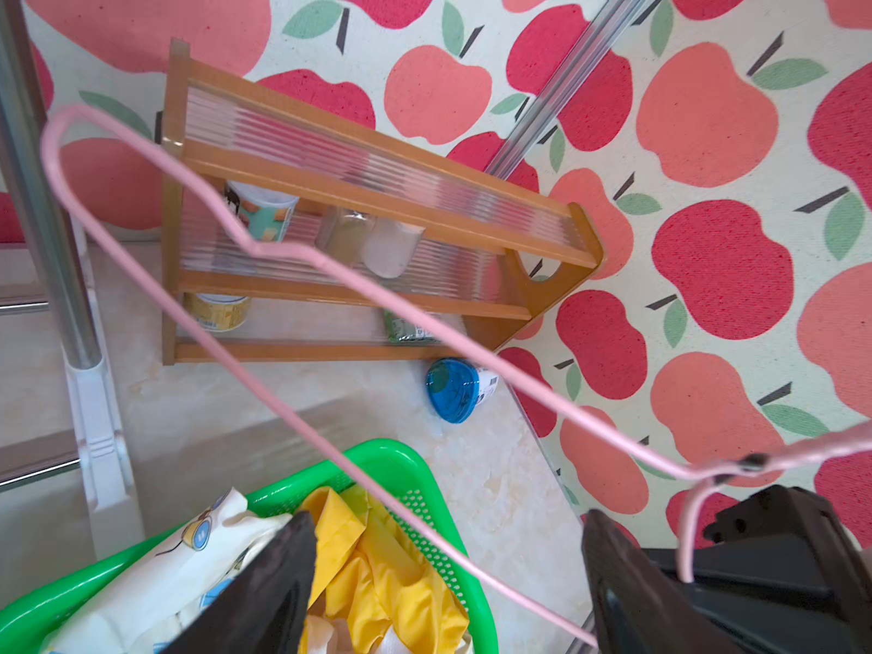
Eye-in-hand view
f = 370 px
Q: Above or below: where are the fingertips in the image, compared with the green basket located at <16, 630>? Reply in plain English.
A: In the image, the fingertips are above the green basket located at <16, 630>.
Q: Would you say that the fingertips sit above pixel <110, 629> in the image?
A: Yes.
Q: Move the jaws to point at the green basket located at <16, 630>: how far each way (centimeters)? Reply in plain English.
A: The move is 27.6 cm to the left and 18.2 cm down.
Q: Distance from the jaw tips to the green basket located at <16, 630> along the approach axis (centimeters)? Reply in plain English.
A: Still 6.2 cm.
